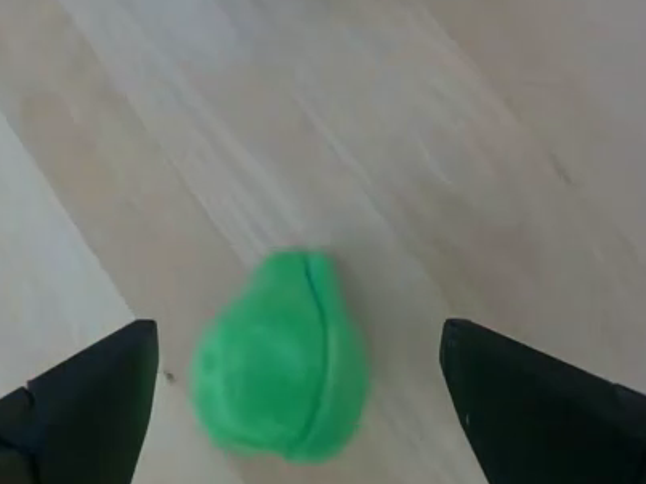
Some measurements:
**Determine the distance from the green ball at (279, 353) to the point at (53, 52). Answer in cm.**
14.9 centimeters

**So how far away from us is the point at (295, 483) in this picture, in cm?**
17.1 centimeters

**How much more remote from the camera is the green ball at (279, 353) than the point at (603, 478), in cm?**
6.0 centimeters

**So how far away from us is the point at (356, 439) in this picture, in cm?**
16.6 centimeters

**Looking at this photo, what's the depth of the point at (234, 29), in cm?**
17.3 centimeters

**The point at (53, 52) is how far from the camera, in cm?**
18.9 centimeters

**From where this photo was taken, how far away is the point at (399, 439), in cm?**
16.3 centimeters

